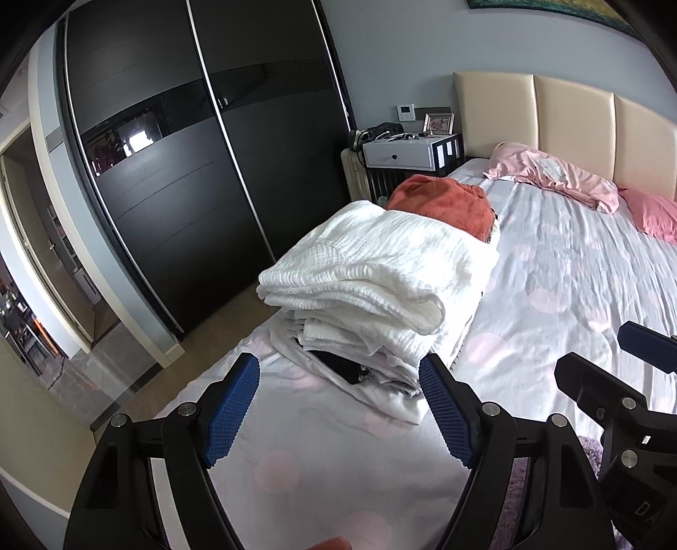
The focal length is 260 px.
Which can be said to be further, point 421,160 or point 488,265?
point 421,160

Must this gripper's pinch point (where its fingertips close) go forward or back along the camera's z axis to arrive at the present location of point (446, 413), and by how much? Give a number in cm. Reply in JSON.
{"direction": "back", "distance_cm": 5.2}

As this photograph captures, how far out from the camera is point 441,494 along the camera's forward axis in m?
0.206

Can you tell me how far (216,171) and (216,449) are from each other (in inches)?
53.31

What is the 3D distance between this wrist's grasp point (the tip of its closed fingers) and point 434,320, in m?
0.098

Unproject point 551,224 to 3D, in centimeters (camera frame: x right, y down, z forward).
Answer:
(62.6, -18.4, 55.8)

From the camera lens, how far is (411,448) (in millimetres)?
263

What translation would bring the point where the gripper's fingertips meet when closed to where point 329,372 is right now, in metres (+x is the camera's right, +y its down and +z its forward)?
(-0.012, 0.090, 0.234)

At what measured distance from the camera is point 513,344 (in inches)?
13.01

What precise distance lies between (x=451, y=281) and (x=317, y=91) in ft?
5.461

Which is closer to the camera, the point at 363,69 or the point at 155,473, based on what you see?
the point at 155,473

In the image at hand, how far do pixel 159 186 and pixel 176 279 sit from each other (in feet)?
1.593

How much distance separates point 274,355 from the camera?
17.18 inches

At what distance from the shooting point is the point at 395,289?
221 millimetres

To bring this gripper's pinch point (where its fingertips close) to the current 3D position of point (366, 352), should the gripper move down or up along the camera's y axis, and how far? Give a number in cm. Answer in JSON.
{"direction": "down", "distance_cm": 3.6}

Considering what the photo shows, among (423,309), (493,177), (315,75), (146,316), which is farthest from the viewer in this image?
(315,75)

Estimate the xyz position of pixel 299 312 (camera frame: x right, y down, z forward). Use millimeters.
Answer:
(-49, 33, 331)

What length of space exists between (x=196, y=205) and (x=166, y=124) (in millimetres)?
458

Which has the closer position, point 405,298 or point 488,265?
point 405,298

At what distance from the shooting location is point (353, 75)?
137.6 centimetres

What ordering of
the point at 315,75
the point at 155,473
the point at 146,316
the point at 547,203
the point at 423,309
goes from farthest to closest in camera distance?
the point at 315,75 > the point at 146,316 > the point at 547,203 > the point at 155,473 > the point at 423,309

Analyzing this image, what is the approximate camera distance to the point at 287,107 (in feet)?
4.060

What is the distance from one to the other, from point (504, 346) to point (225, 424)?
39.5 centimetres

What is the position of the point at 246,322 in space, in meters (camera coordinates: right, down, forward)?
(-0.471, 0.181, 1.271)

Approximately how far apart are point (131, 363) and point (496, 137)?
7.932 ft

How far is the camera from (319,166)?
1.549 metres

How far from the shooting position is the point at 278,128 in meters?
1.258
